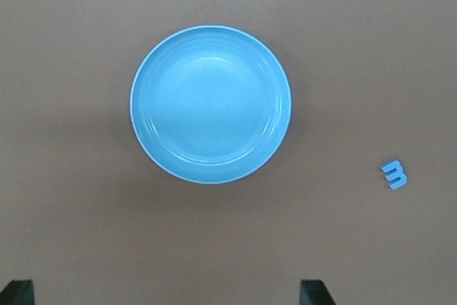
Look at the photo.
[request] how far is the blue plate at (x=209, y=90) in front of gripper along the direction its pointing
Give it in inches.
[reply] 16.2 inches
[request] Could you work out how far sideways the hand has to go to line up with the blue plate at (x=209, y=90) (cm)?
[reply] right: 2.6 centimetres
